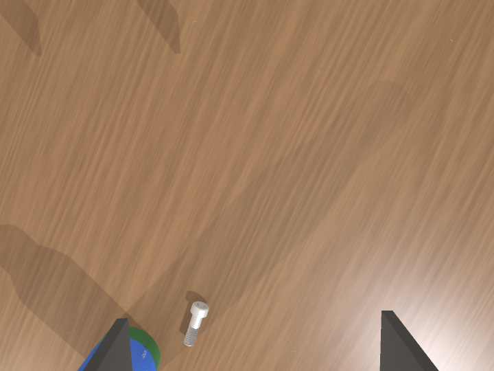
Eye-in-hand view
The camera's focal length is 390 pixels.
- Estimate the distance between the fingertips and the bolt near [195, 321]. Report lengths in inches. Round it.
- About 7 in.
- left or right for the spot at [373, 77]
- The spot at [373, 77]? right.
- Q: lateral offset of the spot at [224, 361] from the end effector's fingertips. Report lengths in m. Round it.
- 0.02 m to the left, approximately.
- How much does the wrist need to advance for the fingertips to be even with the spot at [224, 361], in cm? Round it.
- Looks like 16 cm.
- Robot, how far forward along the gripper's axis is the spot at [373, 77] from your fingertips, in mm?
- About 158 mm.
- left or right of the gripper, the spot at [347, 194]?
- It's right for the spot at [347, 194].
